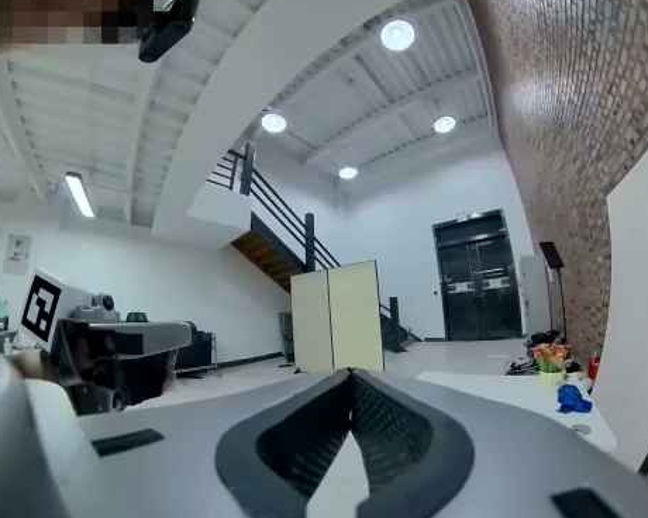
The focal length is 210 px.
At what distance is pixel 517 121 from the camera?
2.39 metres

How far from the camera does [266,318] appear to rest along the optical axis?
16.084 ft

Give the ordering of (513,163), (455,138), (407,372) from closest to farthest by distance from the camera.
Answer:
(407,372), (513,163), (455,138)

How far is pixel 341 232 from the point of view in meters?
7.34

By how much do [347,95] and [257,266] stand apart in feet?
15.40

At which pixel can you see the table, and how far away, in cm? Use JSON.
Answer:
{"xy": [507, 383], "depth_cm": 65.3}

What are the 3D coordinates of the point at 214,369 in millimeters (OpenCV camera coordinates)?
(-2152, 2088, 3644)

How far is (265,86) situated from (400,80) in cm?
466.6

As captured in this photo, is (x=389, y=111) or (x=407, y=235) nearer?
(x=389, y=111)

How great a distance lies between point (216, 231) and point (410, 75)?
17.262 feet

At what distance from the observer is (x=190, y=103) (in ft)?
4.80

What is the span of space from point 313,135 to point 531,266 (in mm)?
6447

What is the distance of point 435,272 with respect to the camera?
5283 mm

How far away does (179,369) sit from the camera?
2.97 metres

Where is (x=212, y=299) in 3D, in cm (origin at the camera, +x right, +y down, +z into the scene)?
(-229.4, 79.4, 411.0)

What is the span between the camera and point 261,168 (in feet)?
17.78

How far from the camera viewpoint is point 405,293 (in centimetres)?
576.2

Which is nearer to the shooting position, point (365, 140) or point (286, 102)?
point (286, 102)
